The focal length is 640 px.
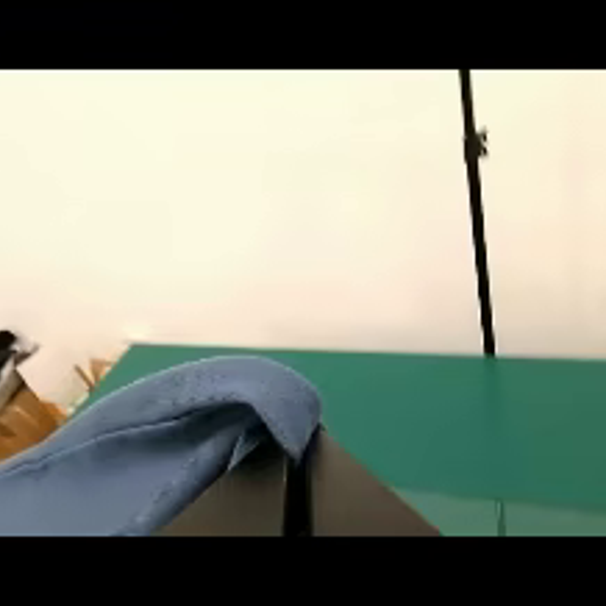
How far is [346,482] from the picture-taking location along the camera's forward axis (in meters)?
0.126

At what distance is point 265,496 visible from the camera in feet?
0.396

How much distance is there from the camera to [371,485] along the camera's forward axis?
0.406 ft

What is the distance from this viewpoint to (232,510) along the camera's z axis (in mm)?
114

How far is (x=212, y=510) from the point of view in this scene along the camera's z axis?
4.48 inches

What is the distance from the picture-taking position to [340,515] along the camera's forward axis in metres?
0.113

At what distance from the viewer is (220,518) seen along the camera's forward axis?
110mm

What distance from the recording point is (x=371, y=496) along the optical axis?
4.82 inches

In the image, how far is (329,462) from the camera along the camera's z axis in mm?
139
